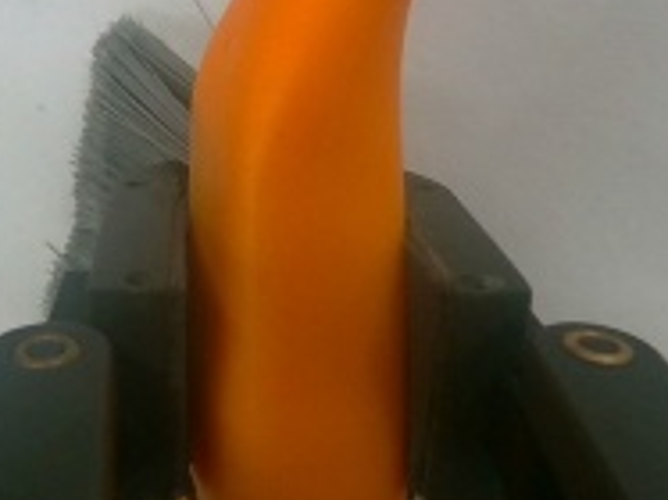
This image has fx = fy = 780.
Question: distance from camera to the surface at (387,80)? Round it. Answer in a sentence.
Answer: I'd say 8 cm.

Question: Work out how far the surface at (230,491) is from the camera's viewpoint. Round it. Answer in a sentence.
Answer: I'd estimate 8 cm.

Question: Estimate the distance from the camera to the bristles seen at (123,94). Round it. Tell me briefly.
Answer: About 14 cm from the camera.

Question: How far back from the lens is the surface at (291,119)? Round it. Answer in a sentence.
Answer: It's 7 cm away.

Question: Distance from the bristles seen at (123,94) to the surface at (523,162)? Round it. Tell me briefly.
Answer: Best guess: 7 cm.

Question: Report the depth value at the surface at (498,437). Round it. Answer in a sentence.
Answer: The camera is 8 cm from the surface at (498,437).

